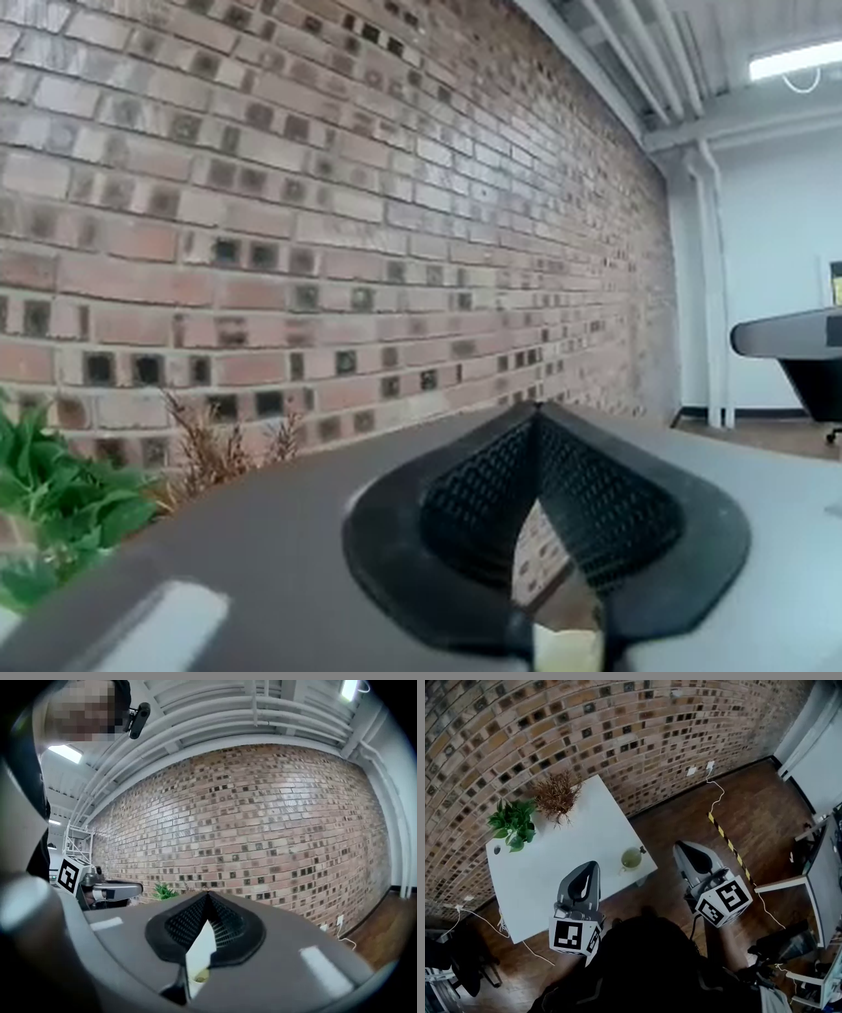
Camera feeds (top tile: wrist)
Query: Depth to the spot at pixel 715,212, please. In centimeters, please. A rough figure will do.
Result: About 185 centimeters
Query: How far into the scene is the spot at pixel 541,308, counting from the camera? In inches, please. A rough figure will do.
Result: About 41 inches
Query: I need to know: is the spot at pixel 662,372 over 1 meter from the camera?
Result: Yep
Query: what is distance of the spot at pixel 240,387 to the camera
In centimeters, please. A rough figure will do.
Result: About 56 centimeters
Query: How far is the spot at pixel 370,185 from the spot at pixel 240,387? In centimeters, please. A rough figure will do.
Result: About 44 centimeters
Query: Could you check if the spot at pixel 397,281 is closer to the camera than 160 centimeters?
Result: Yep
